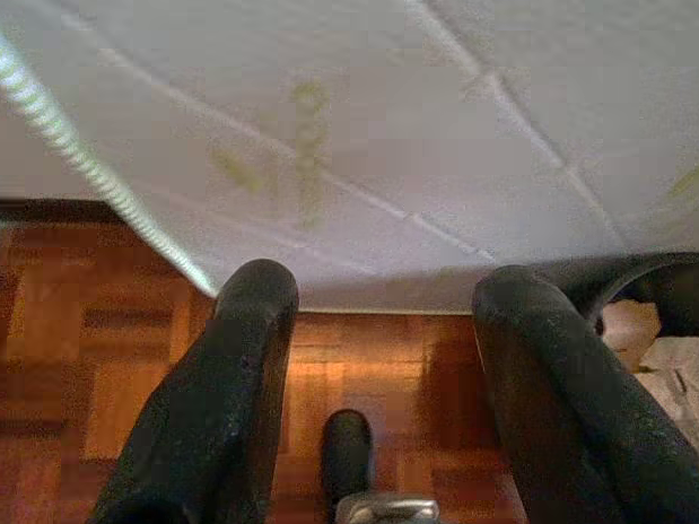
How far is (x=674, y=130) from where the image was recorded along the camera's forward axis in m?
0.224

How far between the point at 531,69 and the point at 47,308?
71.2 cm

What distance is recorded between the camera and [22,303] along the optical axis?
0.664 metres

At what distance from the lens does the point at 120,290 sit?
67.1 cm

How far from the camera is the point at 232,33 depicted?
0.548 ft

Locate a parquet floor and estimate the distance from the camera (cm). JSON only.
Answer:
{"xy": [57, 346], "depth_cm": 64.5}

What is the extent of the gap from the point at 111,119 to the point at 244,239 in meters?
0.160

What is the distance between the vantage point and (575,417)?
0.061 metres

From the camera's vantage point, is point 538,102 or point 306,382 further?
point 306,382

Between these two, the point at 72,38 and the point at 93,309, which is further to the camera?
the point at 93,309

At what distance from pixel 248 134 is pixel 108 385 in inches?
21.30

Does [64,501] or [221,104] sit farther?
[64,501]

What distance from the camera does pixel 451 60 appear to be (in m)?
0.179

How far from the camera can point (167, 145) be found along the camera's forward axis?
9.30 inches

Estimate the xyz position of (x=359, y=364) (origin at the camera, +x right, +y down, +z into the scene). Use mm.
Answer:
(15, 147, 663)

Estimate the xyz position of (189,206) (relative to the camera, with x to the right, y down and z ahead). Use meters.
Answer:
(-0.106, -0.037, 0.307)

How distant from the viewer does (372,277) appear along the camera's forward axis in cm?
46.7

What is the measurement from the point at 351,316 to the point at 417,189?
42.1cm
